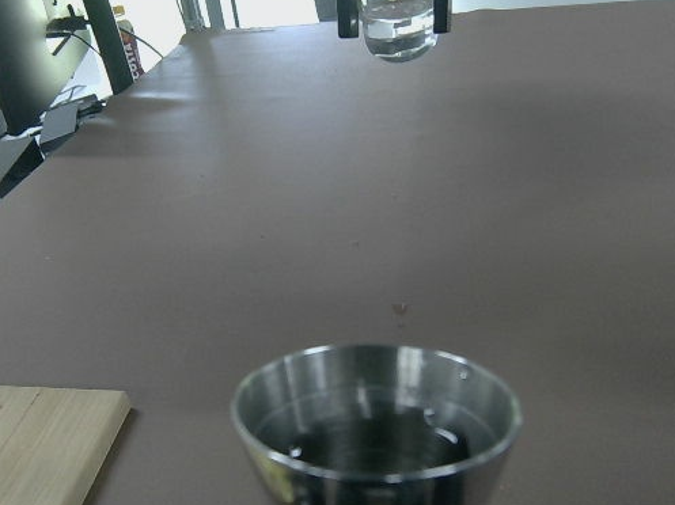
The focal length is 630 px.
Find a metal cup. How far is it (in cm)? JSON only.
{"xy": [376, 444], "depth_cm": 11.8}
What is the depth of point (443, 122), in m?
0.793
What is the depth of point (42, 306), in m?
0.564
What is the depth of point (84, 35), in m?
1.098
